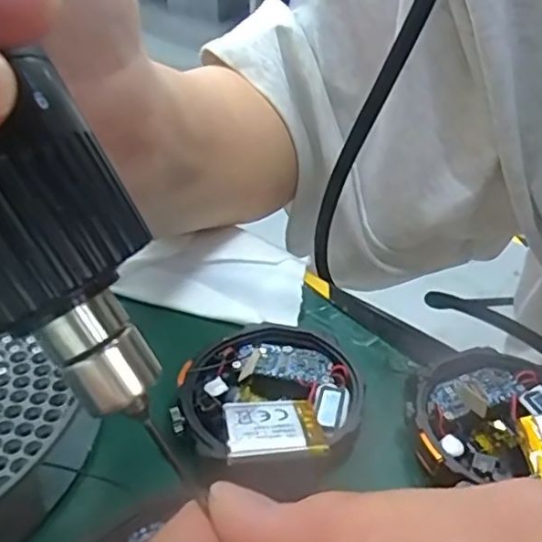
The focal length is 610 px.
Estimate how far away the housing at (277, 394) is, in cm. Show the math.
Endpoints: (169, 410), (362, 410)
Physical span ≈ 5.1 cm
Span in the image = 362 − 169 = 193 px
Depth = focal length × physical span ÷ span in the image = 610 × 5.1 ÷ 193 = 16.1 cm
